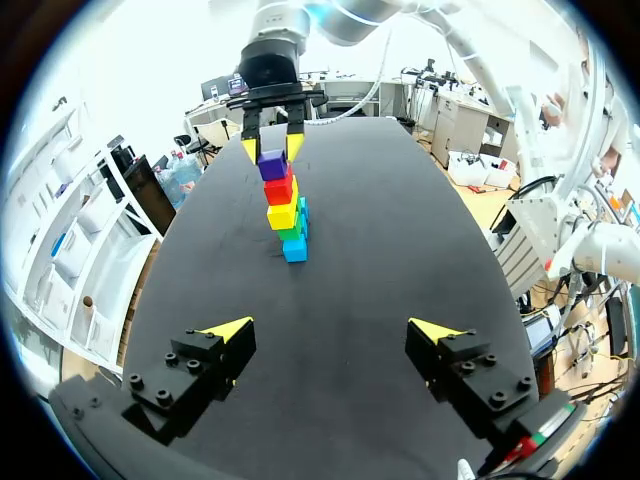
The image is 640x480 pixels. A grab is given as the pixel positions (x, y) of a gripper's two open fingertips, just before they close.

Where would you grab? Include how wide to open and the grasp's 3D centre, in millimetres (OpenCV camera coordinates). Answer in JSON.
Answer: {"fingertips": [[248, 176], [298, 169]], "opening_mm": 71, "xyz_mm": [-76, -96, 262]}

